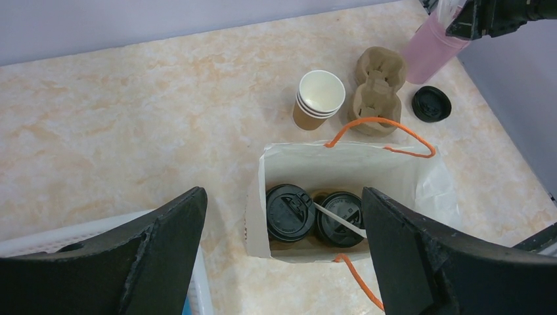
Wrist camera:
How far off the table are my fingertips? I'd estimate 40 cm.
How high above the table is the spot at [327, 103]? It's 11 cm up.
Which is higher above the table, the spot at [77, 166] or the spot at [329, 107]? The spot at [329, 107] is higher.
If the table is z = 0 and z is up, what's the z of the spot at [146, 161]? Its height is 0 cm.
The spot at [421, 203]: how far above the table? It's 23 cm up.
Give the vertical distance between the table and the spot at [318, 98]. Its height is 11 cm.
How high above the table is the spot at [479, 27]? Its height is 25 cm.
